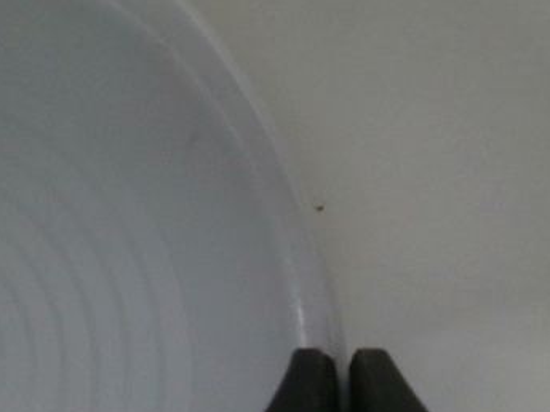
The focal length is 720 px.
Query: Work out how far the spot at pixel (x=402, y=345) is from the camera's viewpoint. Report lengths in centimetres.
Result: Around 13.5 cm
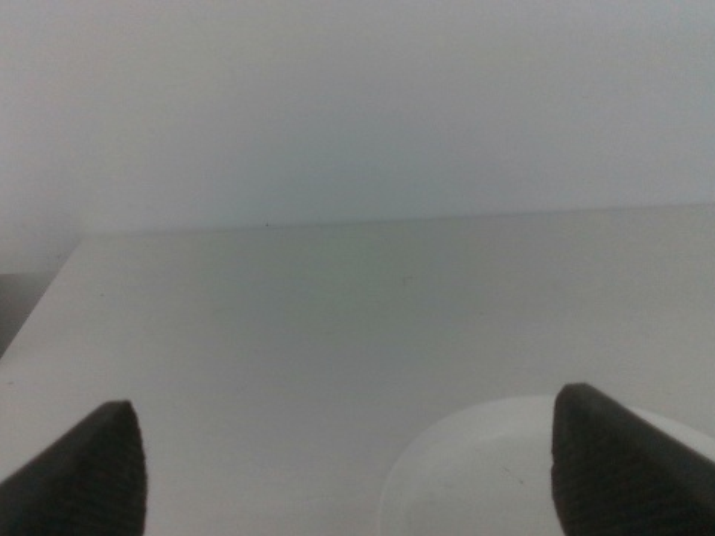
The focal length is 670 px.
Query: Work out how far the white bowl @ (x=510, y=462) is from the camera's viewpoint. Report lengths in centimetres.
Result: Around 34.8 cm
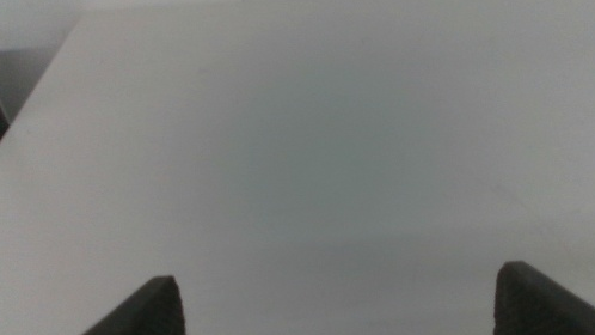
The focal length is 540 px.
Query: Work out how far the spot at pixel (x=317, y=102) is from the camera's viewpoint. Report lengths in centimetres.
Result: Around 42.8 cm
